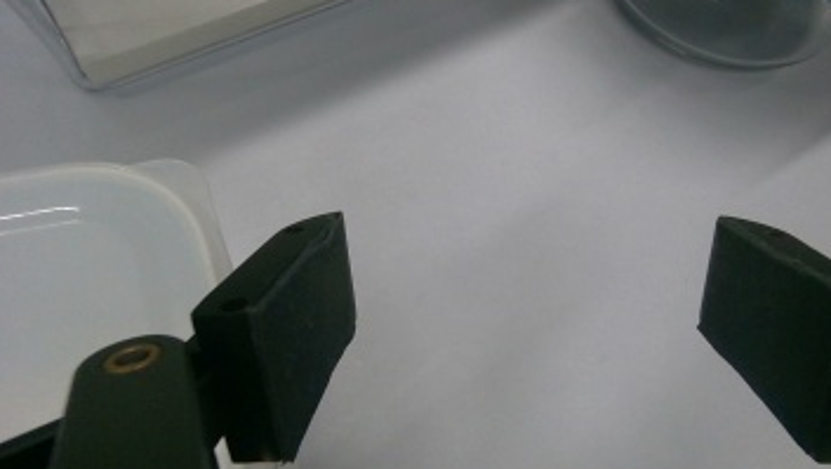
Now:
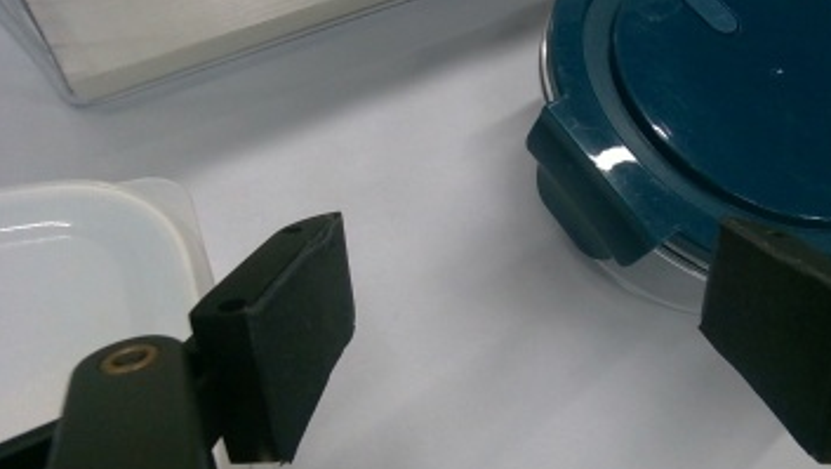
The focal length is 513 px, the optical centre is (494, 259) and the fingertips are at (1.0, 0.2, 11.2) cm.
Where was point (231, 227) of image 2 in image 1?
[250, 209]
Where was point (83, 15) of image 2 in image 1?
out of view
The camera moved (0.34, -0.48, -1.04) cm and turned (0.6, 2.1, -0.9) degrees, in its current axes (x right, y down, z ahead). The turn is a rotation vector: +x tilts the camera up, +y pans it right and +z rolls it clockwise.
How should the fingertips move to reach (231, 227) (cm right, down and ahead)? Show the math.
Same point in image 1: (250, 209)
Lens distortion: small
Without the rotation = (250, 209) rotated by (-0.6, -2.1, 0.9) degrees = (228, 210)
Shift in y = 210 - 227 = -17 px
Pixels from centre = 210 - 259 = -49 px
Depth = (focal length * move down - pixels from centre * move ahead) / shift = (513 * (-0.48) - (-49) * (-1.04)) / (-17) = (-246.24 - 50.96) / (-17) = -297.2 / (-17) = 17.5 cm
Right of the camera = (x - centre x) * depth / focal length = (231 - 494) * 17.5 / 513 = -9.0 cm
Down from the camera = (y - centre y) * depth / focal length = (227 - 259) * 17.5 / 513 = -1.1 cm
From the fingertips = (right, down, depth) - fingertips = (-9.0, -1.1, 17.5) - (1.0, 0.2, 11.2) = (-10.0, -1.3, 6.3) cm
Between the fingers? no
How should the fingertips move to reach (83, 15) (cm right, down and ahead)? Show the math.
Same point in image 1: out of view, so can't triangulate
Estimated depth ≈ 19.6 cm
Right of the camera ≈ -15.9 cm
Down from the camera ≈ -9.4 cm
From the fingertips = (right, down, depth) - fingertips = (-15.9, -9.4, 19.6) - (1.0, 0.2, 11.2) = (-16.9, -9.6, 8.4) cm
Between the fingers? no
